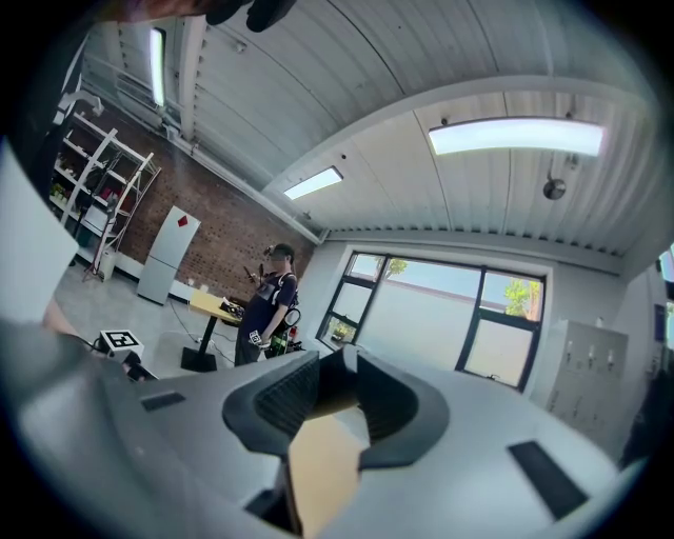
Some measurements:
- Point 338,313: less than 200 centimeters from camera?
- No
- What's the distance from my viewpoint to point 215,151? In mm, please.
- Roughly 2208 millimeters from the viewpoint.
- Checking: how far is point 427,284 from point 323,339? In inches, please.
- That's roughly 91.0 inches.
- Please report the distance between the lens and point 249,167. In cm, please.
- That's 252.5 centimeters.
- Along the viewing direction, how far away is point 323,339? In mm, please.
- That's 3239 millimeters.
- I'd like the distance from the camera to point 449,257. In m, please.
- I'd estimate 2.141 meters.
